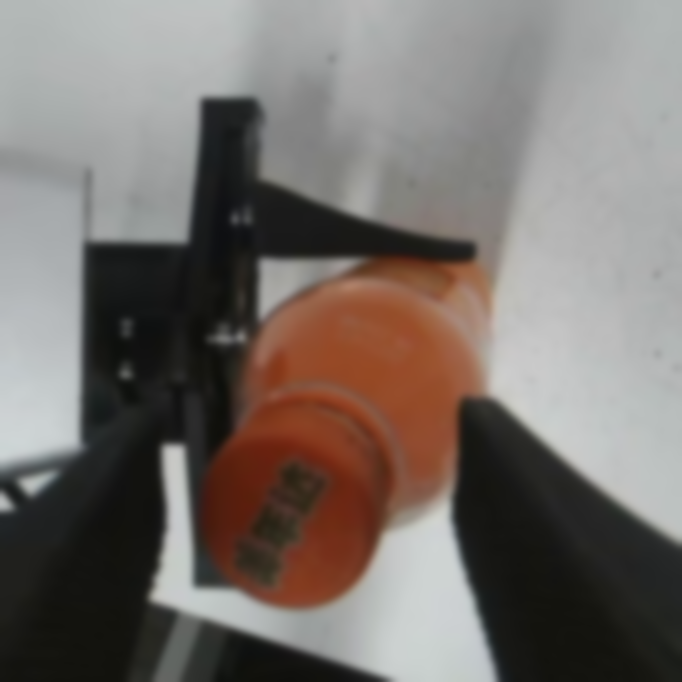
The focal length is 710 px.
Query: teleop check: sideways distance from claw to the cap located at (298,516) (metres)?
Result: Left 0.002 m.
